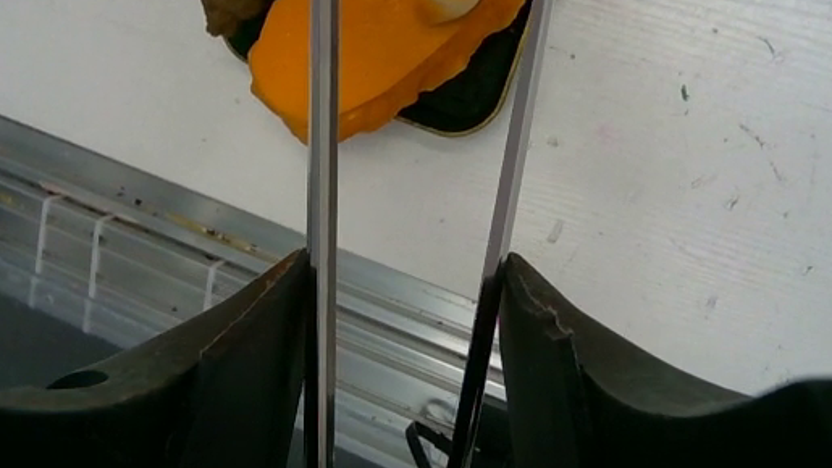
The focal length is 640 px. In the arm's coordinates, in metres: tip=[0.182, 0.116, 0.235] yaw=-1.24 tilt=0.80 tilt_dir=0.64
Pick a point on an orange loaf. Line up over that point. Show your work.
Orange loaf: at (394, 57)
Spot straight below the gripper: (540, 169)
Error right in the picture ≈ -0.063 m
Error up in the picture ≈ 0.059 m
Picture right, in the arm's axes = (cos(yaw), sin(yaw)) = (cos(-1.24), sin(-1.24)) = (0.325, -0.946)
Picture up, in the arm's axes = (-sin(yaw), cos(yaw)) = (0.946, 0.325)
Move = error right × picture right + error up × picture up = -0.063 × (0.325, -0.946) + 0.059 × (0.946, 0.325) = (0.035, 0.079) m
Goal = tip + move = (0.182, 0.116) + (0.035, 0.079) = (0.217, 0.195) m
Distance to move = √(0.035² + 0.079²) = 0.086 m
Lined up already (within 0.02 m)? 0.086 ≥ 0.02, so no
